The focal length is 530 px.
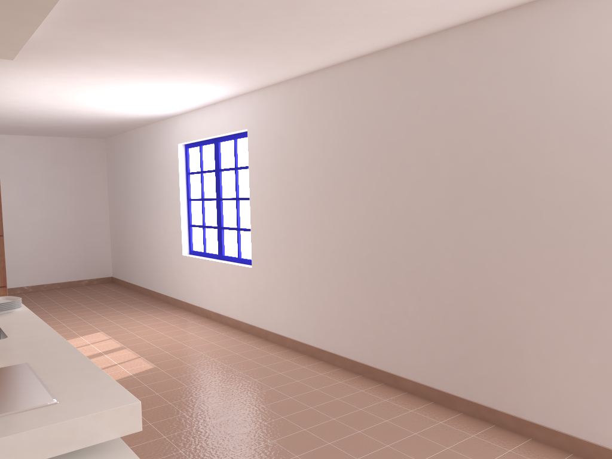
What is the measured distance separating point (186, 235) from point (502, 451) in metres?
4.90

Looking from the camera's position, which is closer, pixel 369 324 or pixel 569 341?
pixel 569 341

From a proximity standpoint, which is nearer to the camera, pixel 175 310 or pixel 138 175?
pixel 175 310

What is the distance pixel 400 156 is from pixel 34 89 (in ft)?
11.4

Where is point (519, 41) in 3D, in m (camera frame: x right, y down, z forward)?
(1.22, -1.07, 3.03)

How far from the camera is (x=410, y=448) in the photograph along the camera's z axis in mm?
3024

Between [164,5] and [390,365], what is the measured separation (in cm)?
288

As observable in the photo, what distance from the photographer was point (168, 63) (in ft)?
13.5

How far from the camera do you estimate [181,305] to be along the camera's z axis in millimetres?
6993

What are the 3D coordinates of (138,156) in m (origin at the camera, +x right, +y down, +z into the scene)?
(-2.51, -1.09, 7.94)

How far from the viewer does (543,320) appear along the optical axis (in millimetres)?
3015

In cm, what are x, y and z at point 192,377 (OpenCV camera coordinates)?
(-93, 120, 431)

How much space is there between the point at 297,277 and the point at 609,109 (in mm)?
2932

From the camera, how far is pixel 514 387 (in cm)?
319

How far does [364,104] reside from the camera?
4053 mm

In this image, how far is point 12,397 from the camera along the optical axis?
1793 millimetres

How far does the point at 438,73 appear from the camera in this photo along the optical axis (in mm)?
3490

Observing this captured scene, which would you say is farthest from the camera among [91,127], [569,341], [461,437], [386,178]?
[91,127]

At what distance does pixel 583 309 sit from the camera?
2.83 m

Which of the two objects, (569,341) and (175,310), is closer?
(569,341)

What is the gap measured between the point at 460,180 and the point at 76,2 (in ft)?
8.02

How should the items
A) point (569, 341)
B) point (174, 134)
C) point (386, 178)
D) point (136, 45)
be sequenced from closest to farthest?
point (569, 341) < point (136, 45) < point (386, 178) < point (174, 134)

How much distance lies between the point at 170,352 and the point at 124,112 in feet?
9.97
